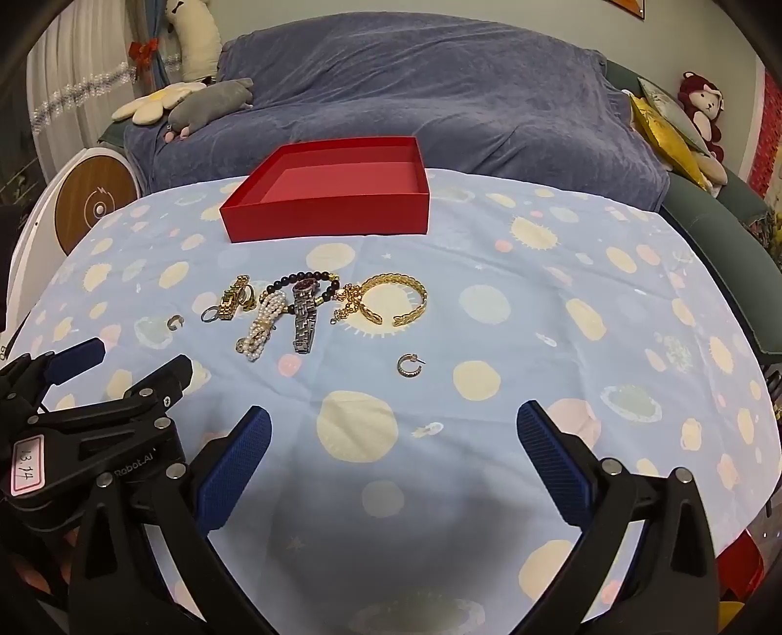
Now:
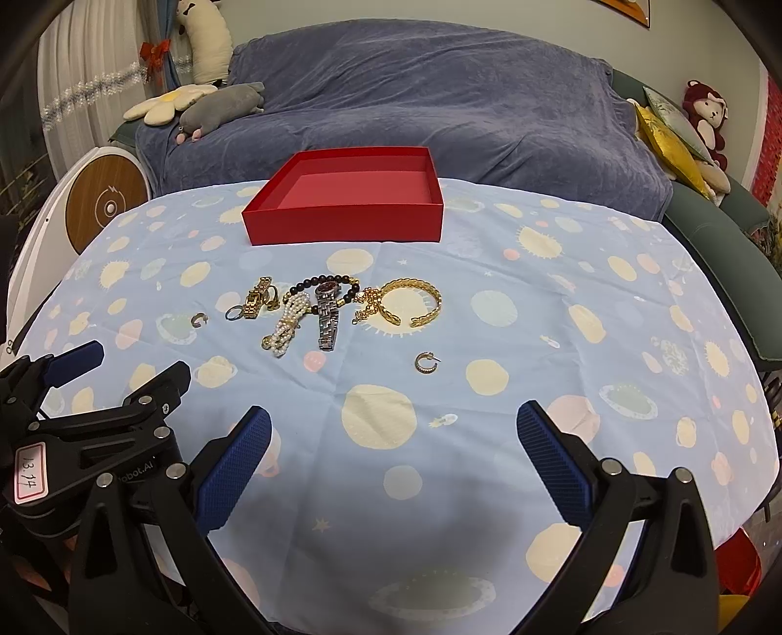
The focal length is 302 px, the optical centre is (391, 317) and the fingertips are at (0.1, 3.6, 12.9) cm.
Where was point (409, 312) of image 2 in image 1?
[392, 310]
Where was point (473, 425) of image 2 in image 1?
[461, 435]
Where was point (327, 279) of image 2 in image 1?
[306, 276]
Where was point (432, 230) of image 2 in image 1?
[419, 222]
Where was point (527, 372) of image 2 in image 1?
[521, 374]
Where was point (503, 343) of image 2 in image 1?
[494, 342]
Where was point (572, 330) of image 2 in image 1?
[569, 327]
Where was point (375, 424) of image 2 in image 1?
[352, 434]
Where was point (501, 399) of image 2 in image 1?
[492, 405]
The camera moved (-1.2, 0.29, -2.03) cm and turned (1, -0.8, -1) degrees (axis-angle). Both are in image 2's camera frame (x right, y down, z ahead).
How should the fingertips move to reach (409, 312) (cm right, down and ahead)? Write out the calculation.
Same point in image 1: (392, 310)
Lens distortion: small
Without the rotation = (392, 310) rotated by (-1, 0.8, 1) degrees = (396, 315)
Parallax in x = 396 − 409 = -13 px
Pixels from centre = 396 − 391 = 5 px
Depth = (focal length × move right − pixels from centre × move ahead) / parallax = (302 × (-1.2) − 5 × (-2.03)) / (-13) = (-362.4 − (-10.15)) / (-13) = -352.25 / (-13) = 27.1 cm
Right of the camera = (x − centre x) × depth / focal length = (409 − 391) × 27.1 / 302 = 1.6 cm
Down from the camera = (y − centre y) × depth / focal length = (312 − 317) × 27.1 / 302 = -0.4 cm
Offset = (right, down, depth) − fingertips = (1.6, -0.4, 27.1) − (0.1, 3.6, 12.9) = (1.5, -4.0, 14.2) cm
Would the fingertips close on that exact spot? no
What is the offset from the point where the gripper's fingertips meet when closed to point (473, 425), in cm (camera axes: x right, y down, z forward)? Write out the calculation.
Same point in image 1: (461, 435)
Lens distortion: small
Without the rotation = (461, 435) rotated by (-1, 0.8, 1) degrees = (464, 443)
Parallax in y = 443 − 425 = 18 px
Pixels from centre = 443 − 317 = 126 px
Depth = (focal length × move down − pixels from centre × move ahead) / parallax = (302 × 0.29 − 126 × (-2.03)) / 18 = (87.58 − (-255.78)) / 18 = 343.36 / 18 = 19.1 cm
Right of the camera ≈ 5.6 cm
Down from the camera ≈ 7.4 cm
Offset = (right, down, depth) − fingertips = (5.6, 7.4, 19.1) − (0.1, 3.6, 12.9) = (5.5, 3.8, 6.2) cm
Would the fingertips close on that exact spot? no
